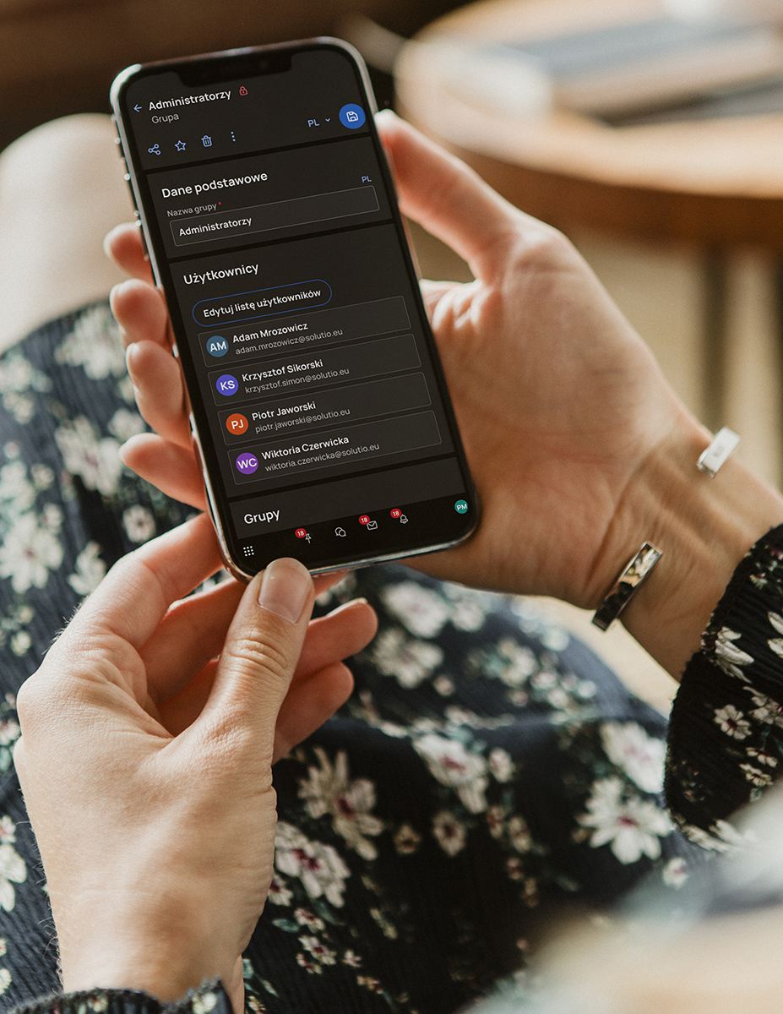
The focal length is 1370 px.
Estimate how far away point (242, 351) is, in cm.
36.8
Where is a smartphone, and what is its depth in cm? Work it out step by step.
Pixel: (294, 306)
Endpoints: (221, 55), (367, 562)
Apparent size = sqrt((367 - 221)^2 + (562 - 55)^2) = 528 px
True size ≈ 14.3 cm
Depth = focal length * true size / apparent size = 1370 * 14.3 / 528 = 37.1 cm
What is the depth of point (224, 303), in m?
0.369
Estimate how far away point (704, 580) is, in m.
0.366
